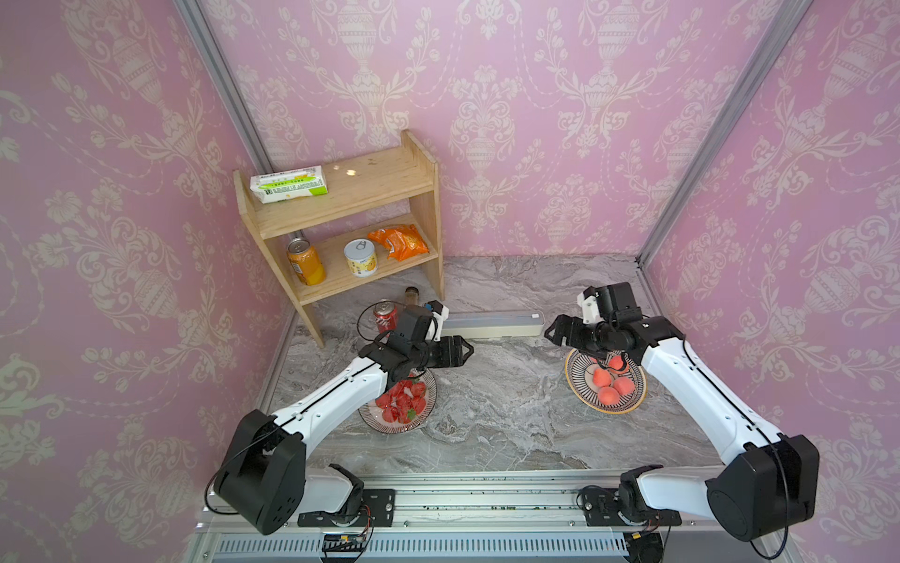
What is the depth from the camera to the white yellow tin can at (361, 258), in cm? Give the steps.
True size ≈ 9.7 cm
Edge pixels: (361, 239), (361, 277)
Apparent size = 277 - 239 = 38 px
Focal length ≈ 350 px
Depth = focal length * true size / apparent size = 350 * 9.7 / 38 = 89.3 cm
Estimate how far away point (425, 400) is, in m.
0.89
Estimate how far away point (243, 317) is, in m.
0.92
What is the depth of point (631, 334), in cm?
57.6
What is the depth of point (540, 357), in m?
0.99
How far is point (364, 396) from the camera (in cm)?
55.1
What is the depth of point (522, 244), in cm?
121.8
